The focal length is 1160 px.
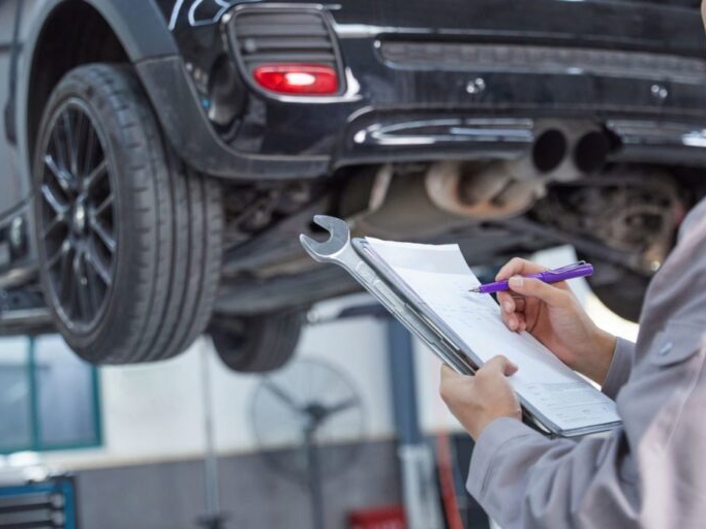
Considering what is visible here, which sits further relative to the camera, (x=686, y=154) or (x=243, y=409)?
(x=243, y=409)

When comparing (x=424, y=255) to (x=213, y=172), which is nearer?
(x=424, y=255)

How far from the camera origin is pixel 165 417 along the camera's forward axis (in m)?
8.49

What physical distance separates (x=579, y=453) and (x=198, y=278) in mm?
1456

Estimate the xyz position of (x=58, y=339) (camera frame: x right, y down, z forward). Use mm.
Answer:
(-2041, 519, 8061)

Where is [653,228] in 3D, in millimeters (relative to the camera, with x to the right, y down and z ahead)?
(747, -89, 2880)

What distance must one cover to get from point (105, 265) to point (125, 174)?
9.2 inches

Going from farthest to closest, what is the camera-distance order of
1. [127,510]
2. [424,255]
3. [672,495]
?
[127,510] > [424,255] > [672,495]

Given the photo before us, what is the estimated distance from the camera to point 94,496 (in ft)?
26.6

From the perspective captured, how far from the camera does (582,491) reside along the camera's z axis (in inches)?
31.1

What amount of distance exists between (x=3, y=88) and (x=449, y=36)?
1.12 meters

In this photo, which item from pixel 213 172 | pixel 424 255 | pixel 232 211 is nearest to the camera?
pixel 424 255

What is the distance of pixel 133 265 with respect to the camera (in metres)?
2.12

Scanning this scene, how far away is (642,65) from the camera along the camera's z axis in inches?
94.0

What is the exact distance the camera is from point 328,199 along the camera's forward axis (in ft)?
8.09

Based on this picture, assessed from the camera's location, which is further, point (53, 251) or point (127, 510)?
point (127, 510)

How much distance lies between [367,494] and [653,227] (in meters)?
6.80

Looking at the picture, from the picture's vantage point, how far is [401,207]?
2.47 m

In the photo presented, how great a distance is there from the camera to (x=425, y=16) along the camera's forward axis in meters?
2.15

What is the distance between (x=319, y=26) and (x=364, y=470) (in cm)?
759

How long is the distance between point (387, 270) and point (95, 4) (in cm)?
136

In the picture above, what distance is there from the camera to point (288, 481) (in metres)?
8.94

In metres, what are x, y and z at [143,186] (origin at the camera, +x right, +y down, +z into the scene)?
(-0.38, -0.14, 2.09)
